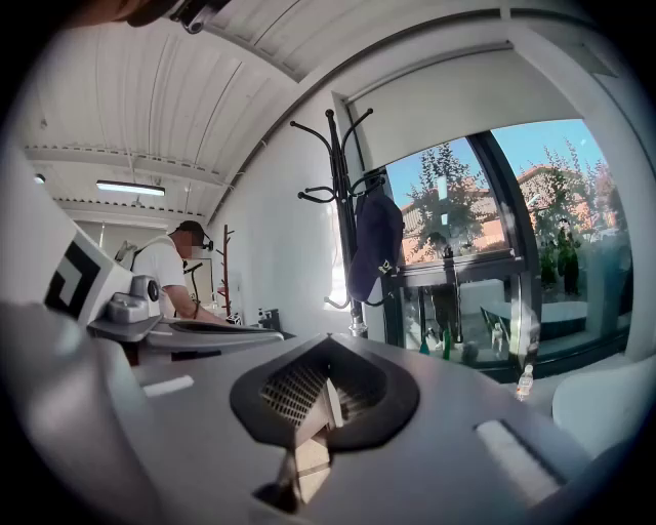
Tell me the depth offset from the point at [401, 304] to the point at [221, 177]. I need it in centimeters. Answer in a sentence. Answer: The point at [221, 177] is 122.0 centimeters farther back.
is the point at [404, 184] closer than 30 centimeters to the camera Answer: No.
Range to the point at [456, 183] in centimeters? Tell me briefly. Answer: Close to 63.1 centimeters.
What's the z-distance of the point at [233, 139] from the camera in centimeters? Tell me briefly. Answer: About 145.2 centimeters from the camera.
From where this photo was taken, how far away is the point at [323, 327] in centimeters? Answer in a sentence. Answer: The depth is 80.5 centimeters.
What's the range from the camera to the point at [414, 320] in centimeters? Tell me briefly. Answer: About 79.2 centimeters.
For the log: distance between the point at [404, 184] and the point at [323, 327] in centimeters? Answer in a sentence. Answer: That's roughly 95.1 centimeters.
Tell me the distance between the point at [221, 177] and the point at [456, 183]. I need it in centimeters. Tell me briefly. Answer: Roughly 296.8 centimeters.
